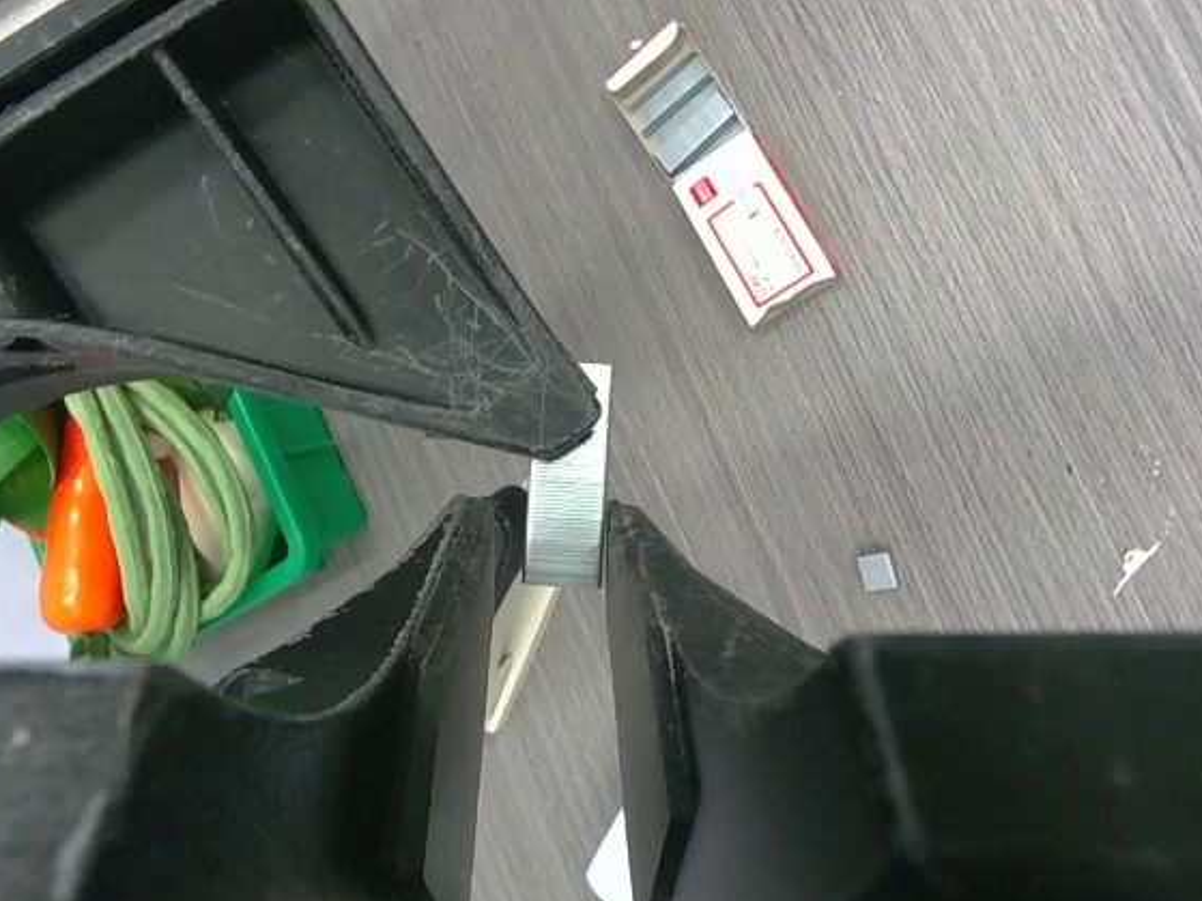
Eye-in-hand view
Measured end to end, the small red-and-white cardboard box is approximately 12.3 centimetres.
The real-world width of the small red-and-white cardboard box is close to 3.9 centimetres.
